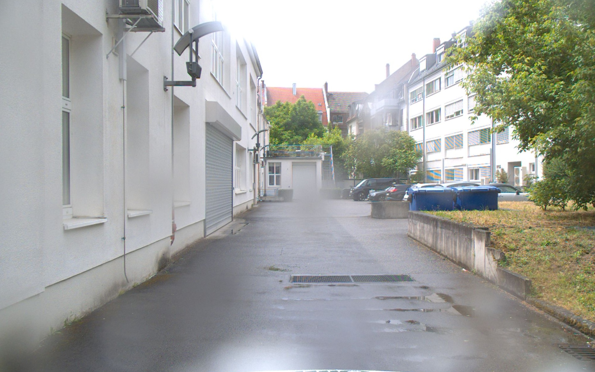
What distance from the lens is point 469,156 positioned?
149ft

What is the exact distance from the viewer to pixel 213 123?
47.7ft

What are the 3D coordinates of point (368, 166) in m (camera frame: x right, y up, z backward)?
(7.92, 2.08, -56.40)

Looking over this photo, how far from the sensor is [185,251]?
11944mm

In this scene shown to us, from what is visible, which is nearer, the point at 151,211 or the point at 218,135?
the point at 151,211

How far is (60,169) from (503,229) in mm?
7441

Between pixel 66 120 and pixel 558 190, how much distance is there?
9.79m

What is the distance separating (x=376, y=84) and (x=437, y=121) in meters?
24.4

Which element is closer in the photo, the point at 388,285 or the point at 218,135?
the point at 388,285

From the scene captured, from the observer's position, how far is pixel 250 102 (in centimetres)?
3161

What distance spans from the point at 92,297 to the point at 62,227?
118 cm

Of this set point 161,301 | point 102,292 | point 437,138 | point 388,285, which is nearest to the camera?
point 102,292

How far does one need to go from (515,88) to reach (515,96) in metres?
0.14

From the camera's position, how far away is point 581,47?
861cm

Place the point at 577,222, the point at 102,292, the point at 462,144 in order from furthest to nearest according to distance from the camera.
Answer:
the point at 462,144 → the point at 577,222 → the point at 102,292

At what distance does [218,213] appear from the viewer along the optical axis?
55.8 ft

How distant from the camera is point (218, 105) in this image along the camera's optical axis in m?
17.0

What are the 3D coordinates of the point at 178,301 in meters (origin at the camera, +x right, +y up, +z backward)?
(-1.67, -1.55, -7.13)

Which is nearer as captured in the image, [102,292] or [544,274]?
[102,292]

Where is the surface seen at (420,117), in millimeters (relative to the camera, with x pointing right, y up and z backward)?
(14228, 7548, -58131)

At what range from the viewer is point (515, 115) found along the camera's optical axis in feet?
36.4

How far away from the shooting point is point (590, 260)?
24.0 ft

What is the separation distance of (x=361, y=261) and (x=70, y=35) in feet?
22.2
